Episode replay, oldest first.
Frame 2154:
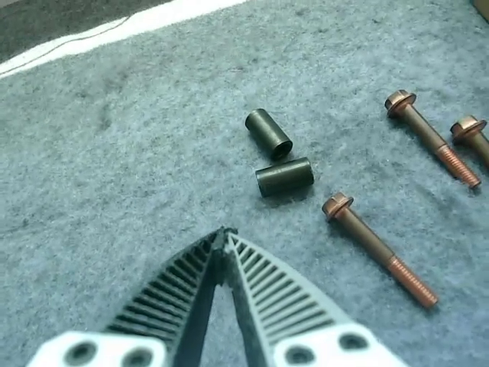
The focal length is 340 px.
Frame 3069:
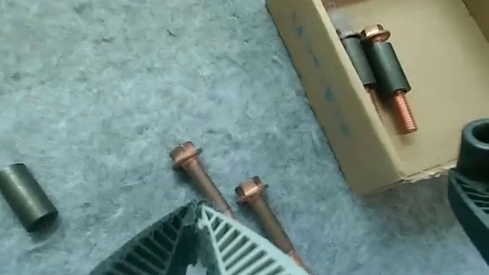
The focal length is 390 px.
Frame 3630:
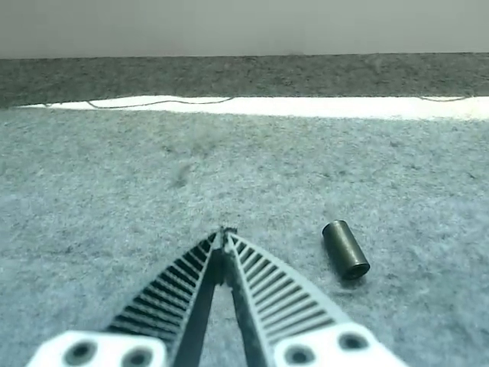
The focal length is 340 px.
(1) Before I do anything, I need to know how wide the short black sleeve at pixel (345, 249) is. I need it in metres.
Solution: About 0.020 meters.
